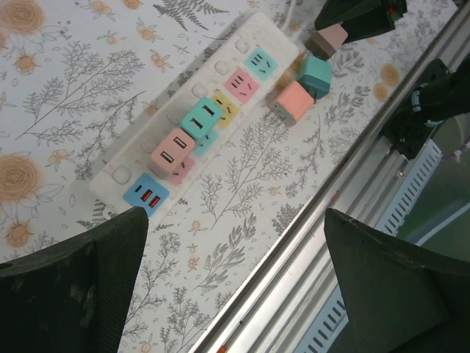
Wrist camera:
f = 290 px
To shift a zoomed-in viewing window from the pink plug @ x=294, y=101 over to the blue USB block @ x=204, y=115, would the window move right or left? left
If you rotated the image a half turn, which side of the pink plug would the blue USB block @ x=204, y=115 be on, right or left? right
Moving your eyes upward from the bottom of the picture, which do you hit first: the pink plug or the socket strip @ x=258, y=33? the pink plug
